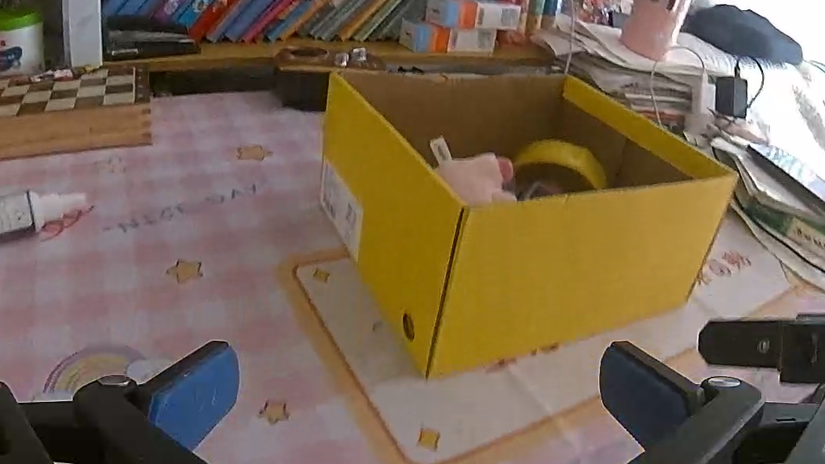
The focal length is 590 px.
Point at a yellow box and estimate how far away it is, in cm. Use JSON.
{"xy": [475, 286], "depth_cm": 30.8}
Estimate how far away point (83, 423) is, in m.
0.079
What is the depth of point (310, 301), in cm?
38.2
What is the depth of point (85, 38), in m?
0.591
